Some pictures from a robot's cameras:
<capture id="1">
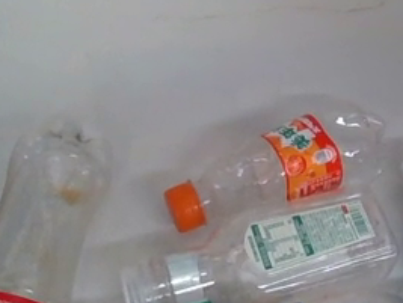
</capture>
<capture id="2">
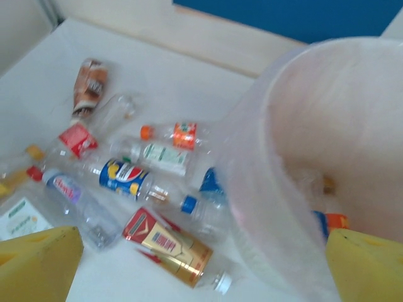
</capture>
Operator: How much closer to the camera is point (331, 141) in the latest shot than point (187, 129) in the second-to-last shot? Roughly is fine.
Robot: 7 cm
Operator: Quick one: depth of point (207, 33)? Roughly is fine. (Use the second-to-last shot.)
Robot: ~51 cm
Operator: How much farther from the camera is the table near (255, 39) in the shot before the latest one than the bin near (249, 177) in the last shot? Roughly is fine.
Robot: 33 cm
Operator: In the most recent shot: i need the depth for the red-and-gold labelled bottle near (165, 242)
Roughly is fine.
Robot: ~37 cm
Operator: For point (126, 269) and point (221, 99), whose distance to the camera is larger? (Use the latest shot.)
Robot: Point (221, 99)
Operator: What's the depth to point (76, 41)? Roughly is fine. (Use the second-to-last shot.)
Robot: ~50 cm
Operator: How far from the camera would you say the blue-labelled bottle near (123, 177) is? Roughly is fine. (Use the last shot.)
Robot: ~43 cm
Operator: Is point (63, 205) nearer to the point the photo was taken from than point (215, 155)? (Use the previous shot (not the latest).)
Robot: Yes
